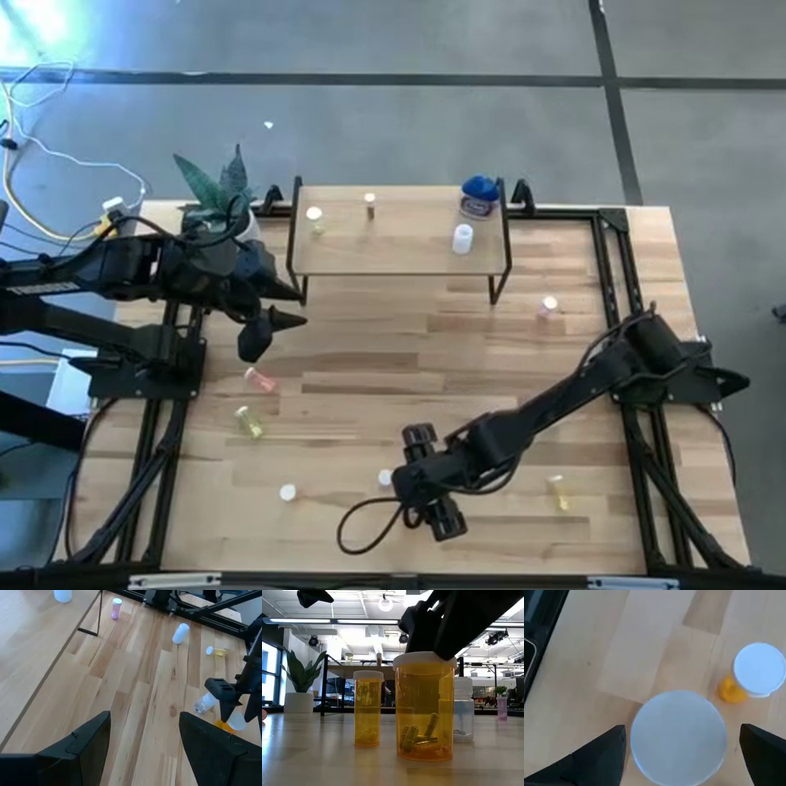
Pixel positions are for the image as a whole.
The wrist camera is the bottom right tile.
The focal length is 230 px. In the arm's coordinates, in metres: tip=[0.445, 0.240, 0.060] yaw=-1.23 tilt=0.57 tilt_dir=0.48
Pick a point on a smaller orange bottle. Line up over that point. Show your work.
Smaller orange bottle: pixel (759, 673)
Where the gripper would land: (686, 733)
Gap right in the image ≈ 0.036 m
Gap up in the image ≈ 0.029 m
Image right, in the arm's axes = (cos(yaw), sin(yaw)) = (cos(-1.23), sin(-1.23)) = (0.334, -0.942)
Image up, in the arm's axes = (-sin(yaw), cos(yaw)) = (0.942, 0.334)
Move = gap right · image right + gap up · image up = 0.036 · (0.334, -0.942) + 0.029 · (0.942, 0.334) = (0.039, -0.024) m
Target = tip + move = (0.445, 0.240) + (0.039, -0.024) = (0.484, 0.216) m
Length of the move = √(0.039² + (-0.024)²) = 0.046 m
Lined up already (within 0.02 m)? 0.046 ≥ 0.02, so no
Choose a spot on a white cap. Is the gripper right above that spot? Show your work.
White cap: pixel (677, 738)
Where the gripper would land: (686, 733)
Gap right in the image ≈ -0.004 m
Gap up in the image ≈ -0.003 m
Image right, in the arm's axes = (cos(yaw), sin(yaw)) = (cos(-1.23), sin(-1.23)) = (0.334, -0.942)
Image up, in the arm's axes = (-sin(yaw), cos(yaw)) = (0.942, 0.334)
Move = gap right · image right + gap up · image up = -0.004 · (0.334, -0.942) + (-0.003) · (0.942, 0.334) = (-0.004, 0.003) m
Target = tip + move = (0.445, 0.240) + (-0.004, 0.003) = (0.441, 0.243) m
Length of the move = √((-0.004)² + 0.003²) = 0.005 m
Lined up (within 0.02 m)? 0.005 < 0.02, so yes
